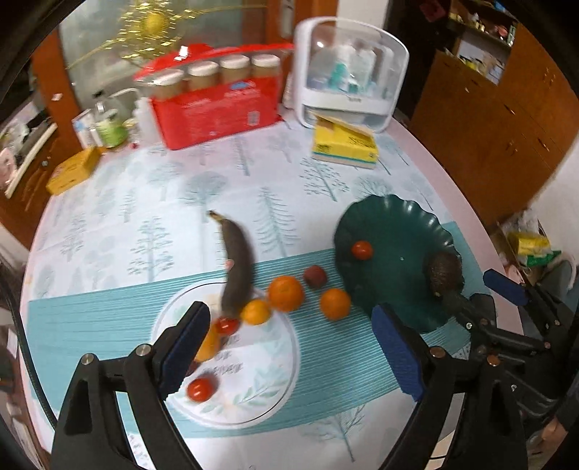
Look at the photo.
The dark avocado at pixel (445, 271) lies at a distance from the yellow tissue box at pixel (344, 145) of about 29.2 cm.
The photo places the lychee at pixel (315, 277) at a depth of 28.0 cm.
The distance between the lens and the yellow tissue box at pixel (344, 145) is 39.3 cm.
Of the pair the dark avocado at pixel (445, 271) and the dark green scalloped plate at pixel (394, 224), the one farther out is the dark green scalloped plate.
Out of the small red tomato at pixel (362, 250) and the white plate at pixel (268, 398), closest to the camera is the white plate.
